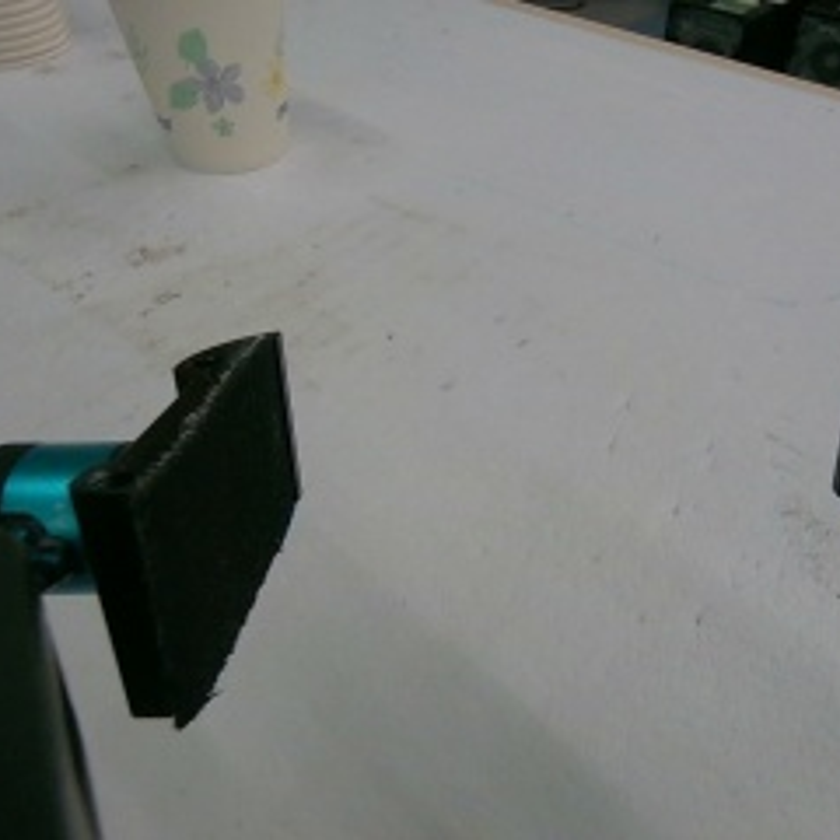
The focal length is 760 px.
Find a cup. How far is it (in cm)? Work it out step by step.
Pixel: (204, 50)
Edge pixels: (145, 85), (285, 85)
Apparent size = 285 - 145 = 140 px
Real size ~ 5.6 cm
Distance = focal length * real size / apparent size = 760 * 5.6 / 140 = 30.4 cm
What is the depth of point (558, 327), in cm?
26.0
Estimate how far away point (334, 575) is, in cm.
18.7
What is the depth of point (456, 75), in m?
0.423
